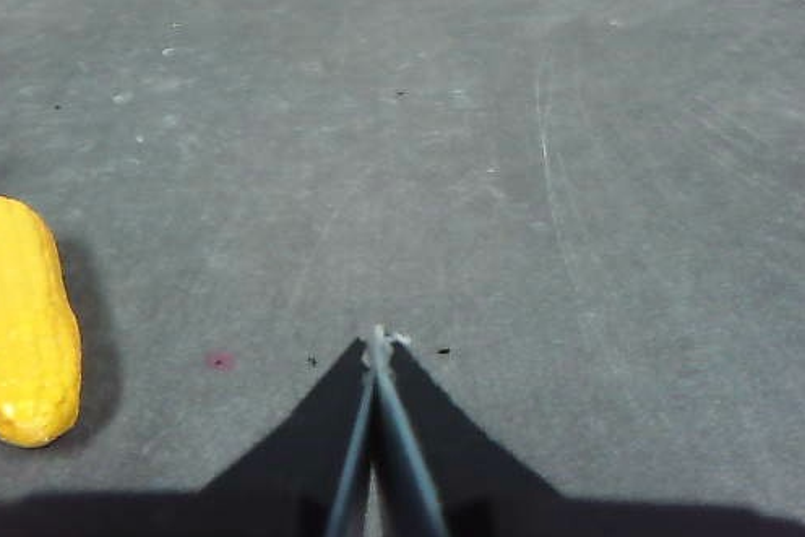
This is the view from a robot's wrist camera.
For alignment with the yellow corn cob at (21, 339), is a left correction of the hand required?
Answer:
yes
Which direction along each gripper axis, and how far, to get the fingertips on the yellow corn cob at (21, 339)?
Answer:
left 0.126 metres, down 0.062 metres, forward 0.110 metres
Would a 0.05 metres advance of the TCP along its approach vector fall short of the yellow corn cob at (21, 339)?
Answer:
yes
